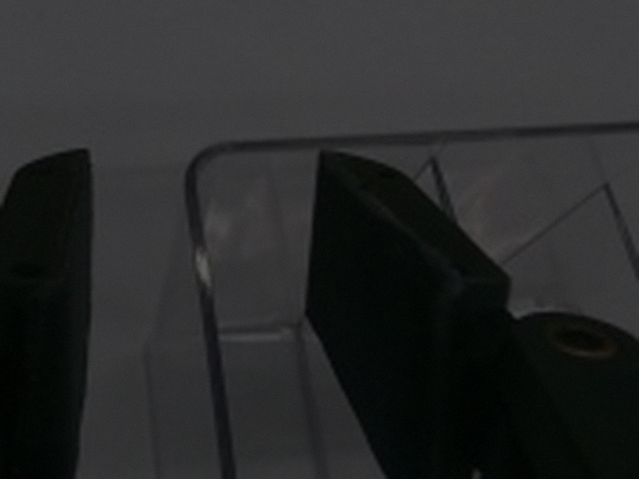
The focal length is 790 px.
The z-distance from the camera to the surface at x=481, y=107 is 0.268 meters.
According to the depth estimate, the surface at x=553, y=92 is 0.278 meters from the camera.
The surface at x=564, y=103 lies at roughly 0.278 meters from the camera.
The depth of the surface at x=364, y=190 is 0.102 meters.
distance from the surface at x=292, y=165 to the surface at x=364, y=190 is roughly 0.021 meters
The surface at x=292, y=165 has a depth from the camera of 0.120 meters.
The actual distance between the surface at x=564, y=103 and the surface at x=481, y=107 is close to 0.029 meters.
